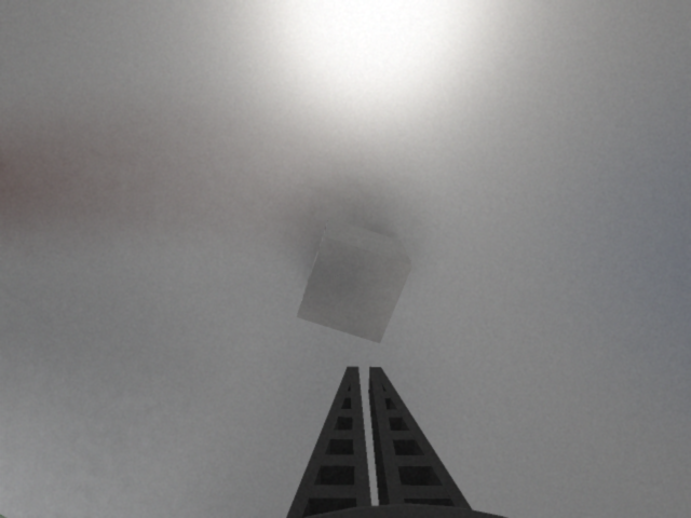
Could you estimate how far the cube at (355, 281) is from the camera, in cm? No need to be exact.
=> It's roughly 17 cm from the lens.
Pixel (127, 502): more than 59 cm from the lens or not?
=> No
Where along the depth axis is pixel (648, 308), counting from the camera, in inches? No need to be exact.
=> The depth is 8 in.
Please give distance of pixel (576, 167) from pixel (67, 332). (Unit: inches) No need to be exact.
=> About 11 in apart.
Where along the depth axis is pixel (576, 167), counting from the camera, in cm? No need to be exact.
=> Maybe 19 cm.
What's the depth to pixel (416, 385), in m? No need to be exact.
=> Somewhere near 0.23 m.
